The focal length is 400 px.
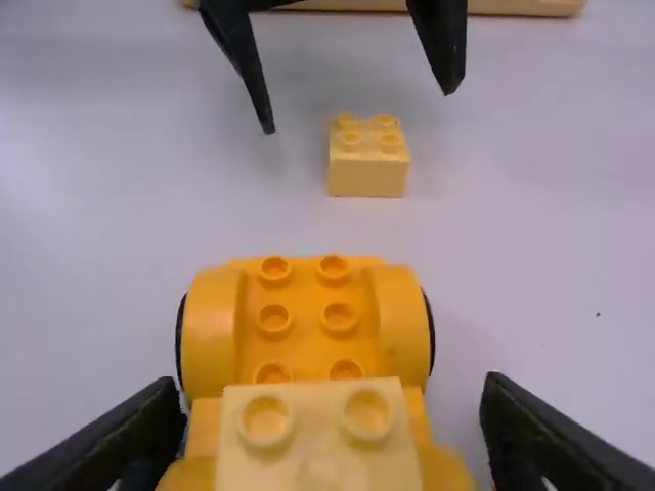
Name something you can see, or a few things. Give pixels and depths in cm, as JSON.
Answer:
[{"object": "wheeled chassis", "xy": [306, 308], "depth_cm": 10.2}]

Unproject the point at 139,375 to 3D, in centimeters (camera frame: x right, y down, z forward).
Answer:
(-5.4, 3.6, 11.4)

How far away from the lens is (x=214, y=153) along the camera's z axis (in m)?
0.195

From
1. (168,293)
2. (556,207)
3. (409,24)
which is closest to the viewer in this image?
(168,293)

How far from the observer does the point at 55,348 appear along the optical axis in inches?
4.66

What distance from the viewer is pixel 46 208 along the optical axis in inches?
6.35

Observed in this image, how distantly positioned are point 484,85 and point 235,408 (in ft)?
0.894

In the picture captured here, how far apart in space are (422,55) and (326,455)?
30.7 cm

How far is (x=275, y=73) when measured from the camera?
0.870 feet

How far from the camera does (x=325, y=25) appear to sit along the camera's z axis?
339 mm

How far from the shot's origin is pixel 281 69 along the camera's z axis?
0.885ft

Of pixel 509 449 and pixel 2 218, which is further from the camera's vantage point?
pixel 2 218

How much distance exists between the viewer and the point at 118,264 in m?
0.143

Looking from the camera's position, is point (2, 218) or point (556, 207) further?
point (556, 207)

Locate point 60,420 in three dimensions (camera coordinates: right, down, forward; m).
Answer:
(-0.070, 0.045, 0.104)

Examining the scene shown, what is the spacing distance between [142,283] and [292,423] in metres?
0.095

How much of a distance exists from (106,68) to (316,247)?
211mm

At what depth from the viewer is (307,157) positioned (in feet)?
0.644
